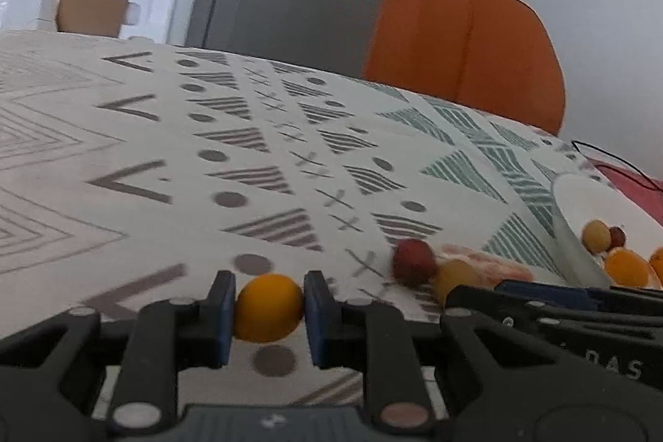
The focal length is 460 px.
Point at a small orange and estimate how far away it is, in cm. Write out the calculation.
Location: (271, 302)
Opposite edges: (268, 274), (268, 342)
Size in the image = 342 - 274 = 68 px
Actual size ≈ 2.0 cm
Distance = focal length × actual size / size in the image = 460 × 2.0 / 68 = 13.5 cm
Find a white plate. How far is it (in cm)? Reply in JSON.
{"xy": [582, 199], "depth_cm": 33.0}
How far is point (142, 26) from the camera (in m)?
1.489
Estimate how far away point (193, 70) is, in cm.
37.0
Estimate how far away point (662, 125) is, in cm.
72.6
